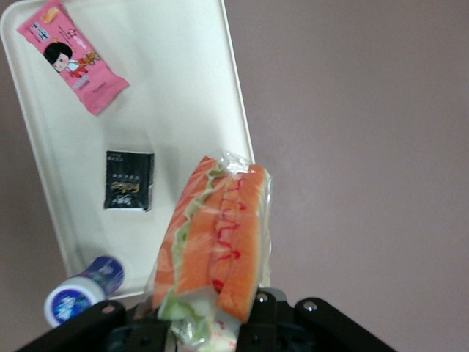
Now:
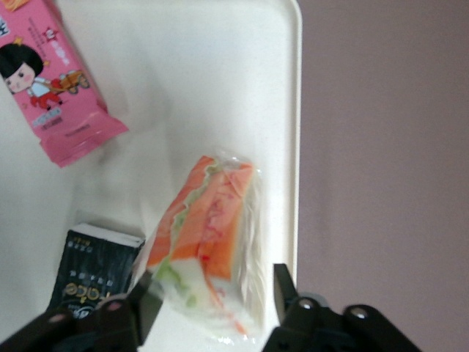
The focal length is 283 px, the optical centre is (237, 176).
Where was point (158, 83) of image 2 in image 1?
[141, 51]
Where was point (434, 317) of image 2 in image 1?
[357, 172]
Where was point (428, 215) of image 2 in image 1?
[338, 103]
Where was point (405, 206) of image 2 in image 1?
[320, 100]
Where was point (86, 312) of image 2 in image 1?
[127, 198]
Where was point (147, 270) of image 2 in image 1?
on the gripper
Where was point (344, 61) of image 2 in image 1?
[257, 10]
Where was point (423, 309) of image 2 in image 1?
[348, 168]
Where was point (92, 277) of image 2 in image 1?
[126, 176]
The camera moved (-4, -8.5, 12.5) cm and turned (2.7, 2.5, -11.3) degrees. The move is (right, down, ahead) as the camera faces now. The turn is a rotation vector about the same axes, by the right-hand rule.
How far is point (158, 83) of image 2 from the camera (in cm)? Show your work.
Same point in image 1: (141, 51)
Lens distortion: small
Corrected for the turn = (141, 51) rotated by (-2.7, -2.5, 11.3) degrees = (154, 48)
Shift in y = 48 - 83 = -35 px
Pixels from centre = 48 - 176 = -128 px
Depth = (focal length * move down - pixels from centre * move ahead) / shift = (283 * (-8.5) - (-128) * 12.5) / (-35) = (-2405.5 - (-1600)) / (-35) = -805.5 / (-35) = 23.0 cm
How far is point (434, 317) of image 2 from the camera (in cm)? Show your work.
Same point in image 1: (357, 172)
Lens distortion: small
Corrected for the turn = (357, 172) rotated by (-2.7, -2.5, 11.3) degrees = (340, 207)
Shift in y = 207 - 317 = -110 px
Pixels from centre = 207 - 176 = 31 px
Depth = (focal length * move down - pixels from centre * move ahead) / shift = (283 * (-8.5) - 31 * 12.5) / (-110) = (-2405.5 - 387.5) / (-110) = -2793 / (-110) = 25.4 cm
